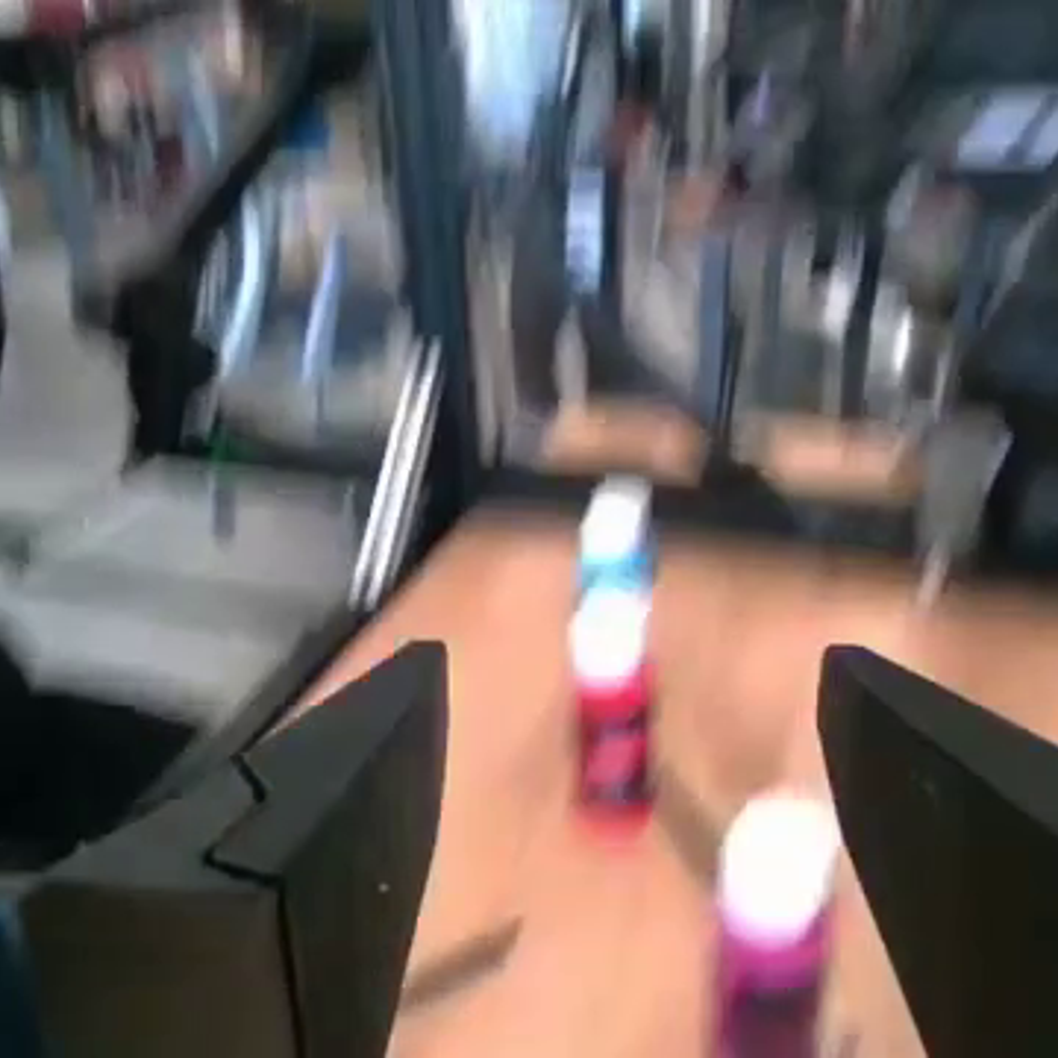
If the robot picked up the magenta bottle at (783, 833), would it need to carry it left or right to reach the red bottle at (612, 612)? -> left
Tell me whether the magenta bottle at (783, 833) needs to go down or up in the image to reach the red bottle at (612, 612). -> up
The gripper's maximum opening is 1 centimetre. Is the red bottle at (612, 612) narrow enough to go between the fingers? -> no
